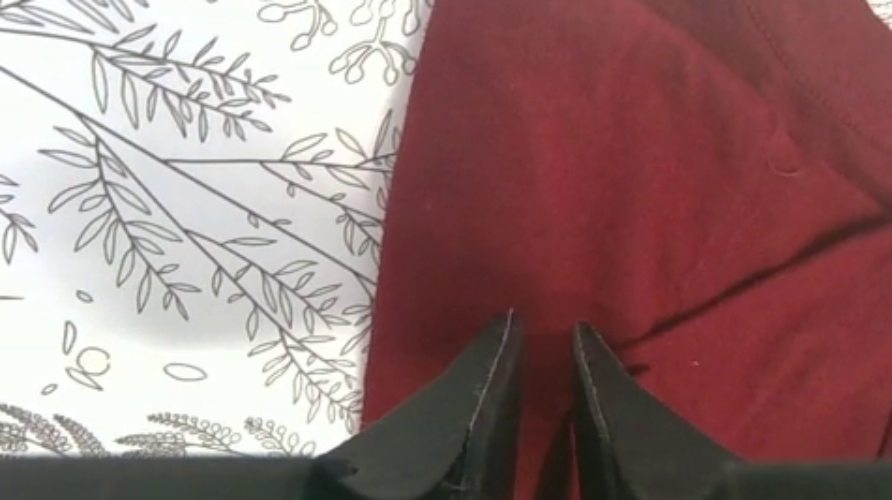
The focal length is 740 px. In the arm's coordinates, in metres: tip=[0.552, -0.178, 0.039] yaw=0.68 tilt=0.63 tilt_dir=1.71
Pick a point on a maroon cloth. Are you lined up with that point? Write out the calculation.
Maroon cloth: pixel (851, 250)
Where the gripper would land if it went straight down: (518, 307)
Error right in the image ≈ 0.085 m
Error up in the image ≈ 0.005 m
Image right, in the arm's axes = (cos(yaw), sin(yaw)) = (cos(0.68), sin(0.68)) = (0.778, 0.629)
Image up, in the arm's axes = (-sin(yaw), cos(yaw)) = (-0.629, 0.778)
Move = error right * image right + error up * image up = 0.085 * (0.778, 0.629) + 0.005 * (-0.629, 0.778) = (0.063, 0.057) m
Target = tip + move = (0.552, -0.178) + (0.063, 0.057) = (0.615, -0.121) m
Length of the move = sqrt(0.063^2 + 0.057^2) = 0.085 m
Lined up (within 0.02 m)? 0.085 >= 0.02, so no
